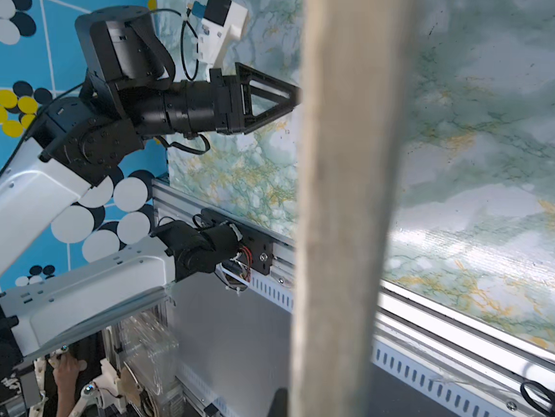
What distance separates the surface at (534, 27) from the camera, in inches? Roughly is fine. Return JSON. Answer: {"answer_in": 11}
Does the camera see the surface at (218, 229) at a greater distance than the surface at (199, 92)? Return JSON. Answer: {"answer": true}
The surface at (167, 186) vs the surface at (429, 114): is the first one farther from the camera? Return JSON. Answer: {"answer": true}
Tell me if the surface at (103, 143) is nearer to the camera than 19 inches. Return JSON. Answer: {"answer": true}
